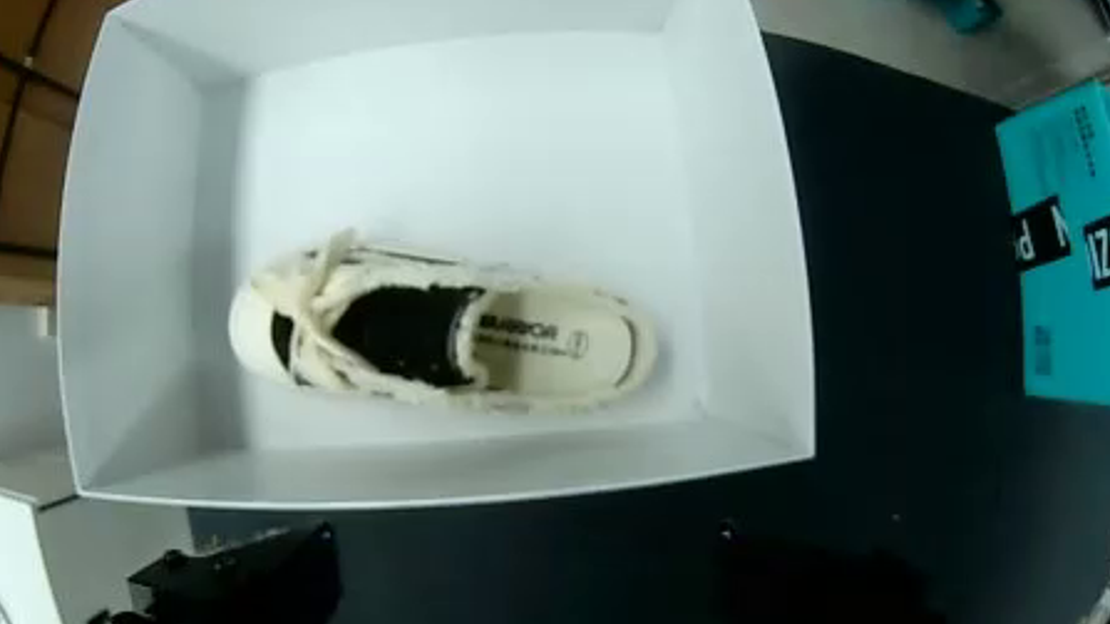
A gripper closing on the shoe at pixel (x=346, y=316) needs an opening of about 3 inches.
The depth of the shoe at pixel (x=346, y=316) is 11 inches.
